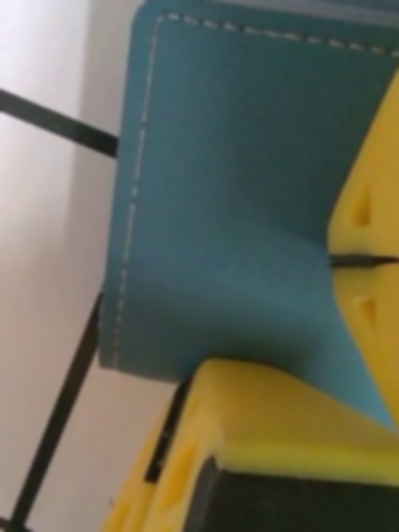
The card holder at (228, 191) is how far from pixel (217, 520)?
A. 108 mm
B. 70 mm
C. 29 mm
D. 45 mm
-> D. 45 mm
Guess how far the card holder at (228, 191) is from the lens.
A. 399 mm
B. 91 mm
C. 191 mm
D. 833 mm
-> B. 91 mm
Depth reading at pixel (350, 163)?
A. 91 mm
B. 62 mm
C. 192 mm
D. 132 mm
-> A. 91 mm
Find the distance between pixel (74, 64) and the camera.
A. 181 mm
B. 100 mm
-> B. 100 mm
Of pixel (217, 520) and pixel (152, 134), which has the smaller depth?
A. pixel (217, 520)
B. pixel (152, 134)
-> A. pixel (217, 520)
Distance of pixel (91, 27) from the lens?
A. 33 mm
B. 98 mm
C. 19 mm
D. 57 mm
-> B. 98 mm
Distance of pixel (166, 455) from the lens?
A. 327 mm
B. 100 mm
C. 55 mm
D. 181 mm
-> B. 100 mm
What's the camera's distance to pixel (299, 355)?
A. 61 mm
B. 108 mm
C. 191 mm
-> B. 108 mm
